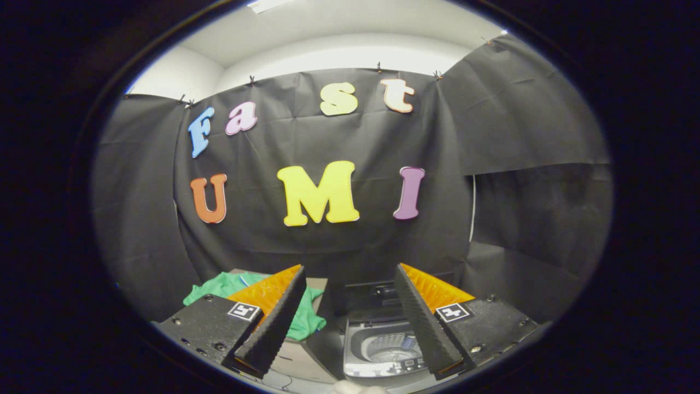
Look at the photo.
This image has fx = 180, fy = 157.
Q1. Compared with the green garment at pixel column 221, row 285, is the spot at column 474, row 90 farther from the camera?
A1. Yes.

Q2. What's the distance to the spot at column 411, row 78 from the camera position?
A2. 76.0 cm.

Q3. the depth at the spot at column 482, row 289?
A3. 60.6 cm.

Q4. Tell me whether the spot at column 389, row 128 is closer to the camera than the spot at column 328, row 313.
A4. No.

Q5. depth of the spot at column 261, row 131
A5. 73.3 cm.

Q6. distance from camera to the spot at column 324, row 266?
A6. 83.1 cm.

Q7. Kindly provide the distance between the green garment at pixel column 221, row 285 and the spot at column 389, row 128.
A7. 97.0 cm.

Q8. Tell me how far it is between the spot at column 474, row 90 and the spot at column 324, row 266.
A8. 128.1 cm.

